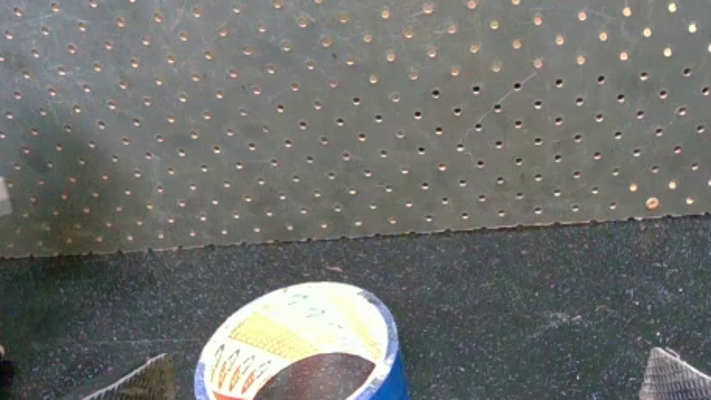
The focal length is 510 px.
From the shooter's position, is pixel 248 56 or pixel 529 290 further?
pixel 248 56

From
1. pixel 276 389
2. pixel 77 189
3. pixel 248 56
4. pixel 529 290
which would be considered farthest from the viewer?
pixel 77 189

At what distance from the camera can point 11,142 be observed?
39.1 cm

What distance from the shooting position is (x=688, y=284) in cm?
28.0

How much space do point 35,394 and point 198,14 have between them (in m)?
0.24

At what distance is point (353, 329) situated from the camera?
0.885 ft

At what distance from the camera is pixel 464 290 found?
1.027 feet

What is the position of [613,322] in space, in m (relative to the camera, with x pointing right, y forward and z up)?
(0.143, 0.268, -0.068)

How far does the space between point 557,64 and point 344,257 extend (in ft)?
0.62

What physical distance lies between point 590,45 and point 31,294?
42.1 centimetres

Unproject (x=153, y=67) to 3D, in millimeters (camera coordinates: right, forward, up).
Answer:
(-129, 345, 86)

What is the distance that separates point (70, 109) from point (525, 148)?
0.31 meters

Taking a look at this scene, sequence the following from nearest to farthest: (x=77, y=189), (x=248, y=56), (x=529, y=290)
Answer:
1. (x=529, y=290)
2. (x=248, y=56)
3. (x=77, y=189)

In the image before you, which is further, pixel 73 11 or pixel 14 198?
pixel 14 198

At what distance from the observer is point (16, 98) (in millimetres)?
373

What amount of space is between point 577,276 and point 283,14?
0.789ft

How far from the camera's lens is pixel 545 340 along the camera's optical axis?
0.27m

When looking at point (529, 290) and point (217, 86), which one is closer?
point (529, 290)

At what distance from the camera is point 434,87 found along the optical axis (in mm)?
317

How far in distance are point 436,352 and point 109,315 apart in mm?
223

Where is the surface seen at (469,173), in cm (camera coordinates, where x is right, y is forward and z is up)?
(7.8, 34.0, 1.8)

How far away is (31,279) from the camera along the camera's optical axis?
41.2 centimetres

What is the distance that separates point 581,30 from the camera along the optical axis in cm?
28.5
